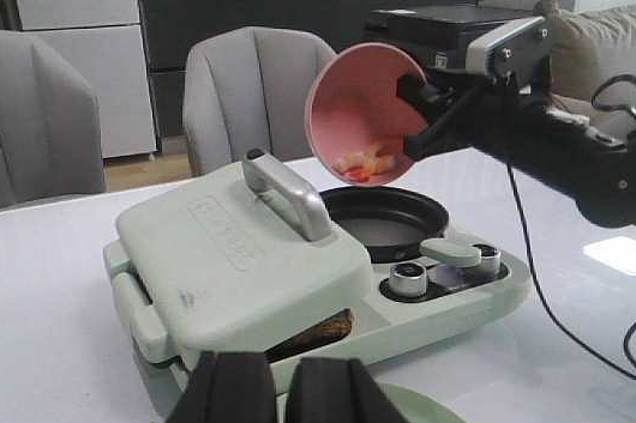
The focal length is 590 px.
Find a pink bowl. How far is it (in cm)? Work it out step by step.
Position in the image: (353, 108)
Endpoints: (360, 45), (371, 185)
Apparent span = sqrt((371 - 360)^2 + (185 - 45)^2) = 140 px
Actual span: about 12.9 cm
Distance from the camera = focal length * actual span / apparent span = 590 * 12.9 / 140 = 54.4 cm
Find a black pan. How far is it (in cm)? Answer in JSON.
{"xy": [388, 218], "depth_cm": 68.7}
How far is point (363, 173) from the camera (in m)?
0.58
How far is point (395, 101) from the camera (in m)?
0.57
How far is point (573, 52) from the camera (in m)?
1.85
